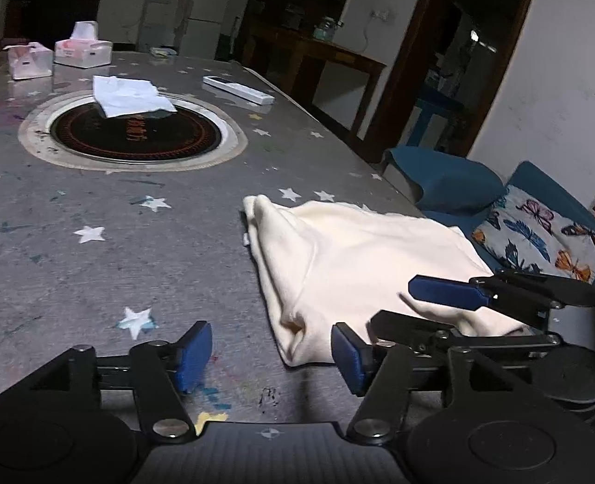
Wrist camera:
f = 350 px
Input: Is the point at (410, 258) or the point at (227, 146) the nearer one?
Output: point at (410, 258)
Input: Estimate how far from the lens the point at (74, 64) is. (in cm)
Output: 56.1
Input: the depth at the point at (344, 472), in cm?
Output: 4.9
Input: camera to the point at (36, 28) longer than camera to the point at (238, 91)?
Output: Yes.
